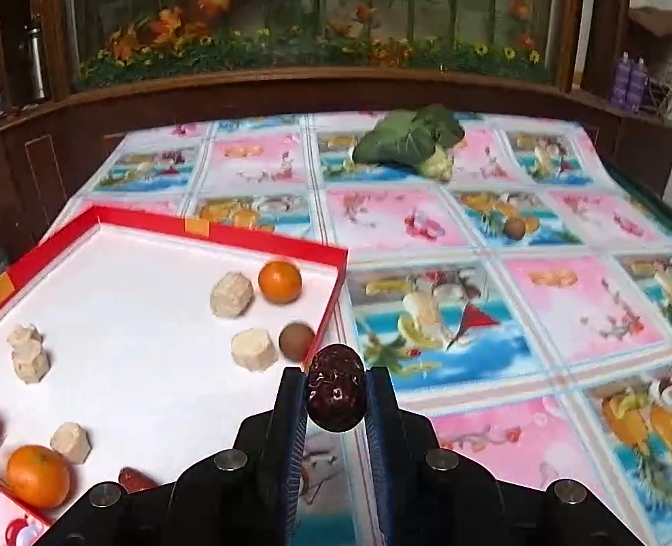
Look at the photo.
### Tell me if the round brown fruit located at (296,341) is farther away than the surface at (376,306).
No

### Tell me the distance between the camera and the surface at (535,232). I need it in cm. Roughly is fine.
Approx. 45 cm

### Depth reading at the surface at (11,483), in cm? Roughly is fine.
Approx. 16 cm

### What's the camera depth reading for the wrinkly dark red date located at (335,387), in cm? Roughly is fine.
Approx. 11 cm

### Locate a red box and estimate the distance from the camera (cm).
(221,230), 38 cm

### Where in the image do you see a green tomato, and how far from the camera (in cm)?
Not in this picture

